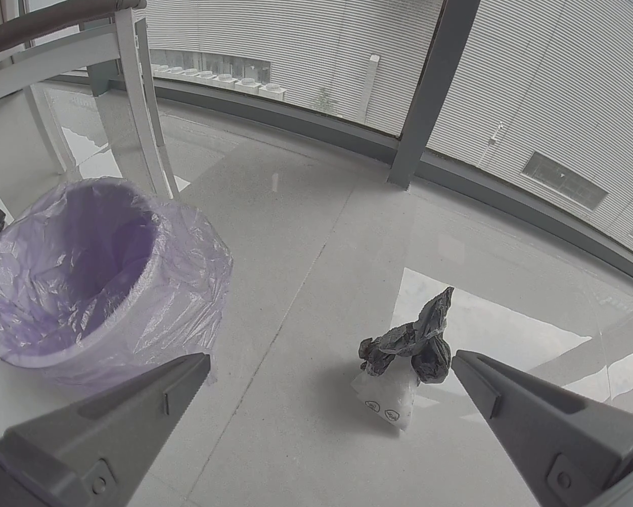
Estimate the distance from the camera to the spot at pixel column 181, row 429. A rough figure will do. 321 millimeters
Estimate the distance from the camera to the spot at pixel column 440, row 347. A rough figure will do. 279 millimeters
Estimate the distance from the camera to the spot at pixel column 264, row 467. A rough figure will do. 307 millimeters
Estimate the distance from the camera to the spot at pixel column 470, row 343. A rough figure will do. 431 millimeters
Estimate the distance from the camera to the spot at pixel column 501, row 355. A rough figure will do. 415 millimeters
Estimate the distance from the camera to the spot at pixel column 545, row 376. A rough figure will do. 381 millimeters
